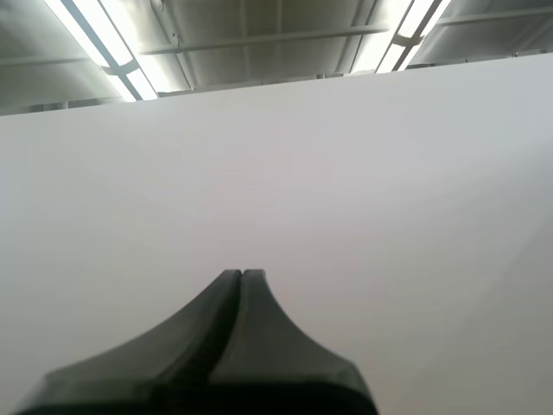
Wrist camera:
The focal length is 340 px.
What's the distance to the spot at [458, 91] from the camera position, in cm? 60.3 centimetres
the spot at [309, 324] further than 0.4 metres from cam yep
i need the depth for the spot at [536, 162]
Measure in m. 0.587 metres
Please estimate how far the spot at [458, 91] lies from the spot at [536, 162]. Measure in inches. 7.3 inches
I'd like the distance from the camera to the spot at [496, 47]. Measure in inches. 87.4 inches
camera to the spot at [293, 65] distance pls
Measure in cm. 231.4 centimetres
